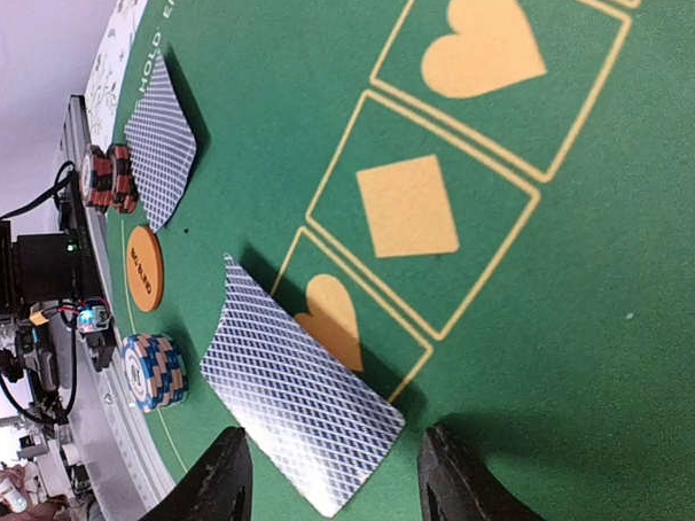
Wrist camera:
### What depth does the camera see the blue-checked playing card located at (x=326, y=429) at, in cm?
~10.8 cm

